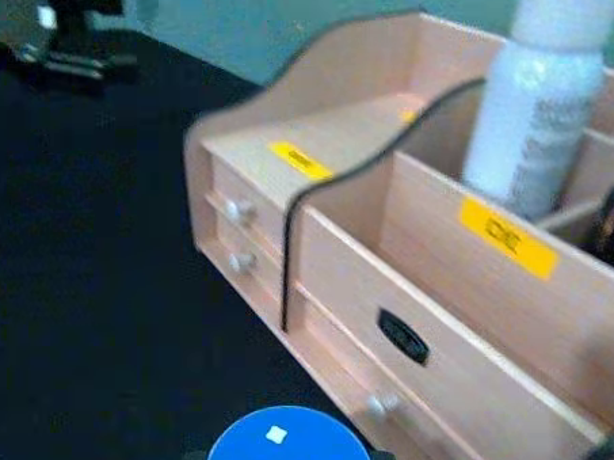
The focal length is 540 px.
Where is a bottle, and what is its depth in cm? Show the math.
Position in the image: (545, 82)
Opposite edges: (494, 65), (592, 103)
Span in the image = sqrt((592 - 494)^2 + (103 - 65)^2) = 105 px
Actual span ≈ 4.2 cm
Distance = focal length * actual span / span in the image = 540 * 4.2 / 105 = 21.6 cm
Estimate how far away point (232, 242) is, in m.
0.36
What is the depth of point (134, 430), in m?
0.27
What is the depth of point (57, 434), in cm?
27.1
